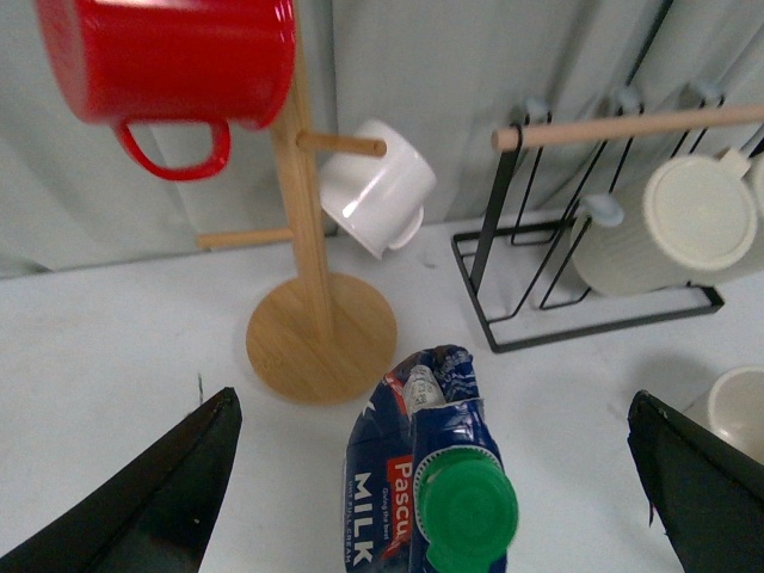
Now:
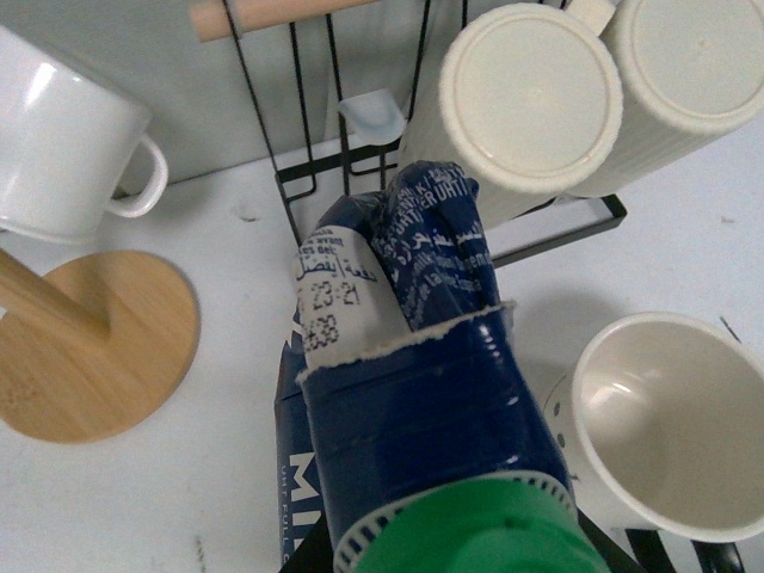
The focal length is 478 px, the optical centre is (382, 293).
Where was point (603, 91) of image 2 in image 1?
[744, 213]
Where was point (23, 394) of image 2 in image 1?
[274, 363]
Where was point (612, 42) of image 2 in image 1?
[750, 184]
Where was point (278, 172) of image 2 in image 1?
[455, 234]
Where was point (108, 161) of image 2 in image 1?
[412, 211]
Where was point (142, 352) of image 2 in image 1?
[360, 348]
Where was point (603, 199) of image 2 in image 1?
[704, 290]
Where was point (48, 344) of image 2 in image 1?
[290, 331]
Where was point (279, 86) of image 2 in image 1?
[480, 176]
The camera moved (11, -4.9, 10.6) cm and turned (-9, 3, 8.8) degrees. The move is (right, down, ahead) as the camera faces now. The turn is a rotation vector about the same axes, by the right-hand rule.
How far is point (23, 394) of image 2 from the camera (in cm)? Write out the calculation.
Same point in image 1: (274, 363)
Lens distortion: small
Without the rotation = (274, 363) rotated by (9, -3, -8.8) degrees = (255, 306)
Parallax in x = 255 - 23 = 232 px
Pixels from centre = 255 - 382 = -127 px
Depth = (focal length * move right - pixels from centre * move ahead) / parallax = (478 * 11 - (-127) * 10.6) / 232 = (5258 - (-1346.2)) / 232 = 6604.2 / 232 = 28.5 cm
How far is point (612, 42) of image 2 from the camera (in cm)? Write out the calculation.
Same point in image 1: (750, 184)
Lens distortion: small
Without the rotation = (750, 184) rotated by (9, -3, -8.8) degrees = (705, 52)
Parallax in x = 705 - 612 = 93 px
Pixels from centre = 705 - 382 = 323 px
Depth = (focal length * move right - pixels from centre * move ahead) / parallax = (478 * 11 - 323 * 10.6) / 93 = (5258 - 3423.8) / 93 = 1834.2 / 93 = 19.7 cm
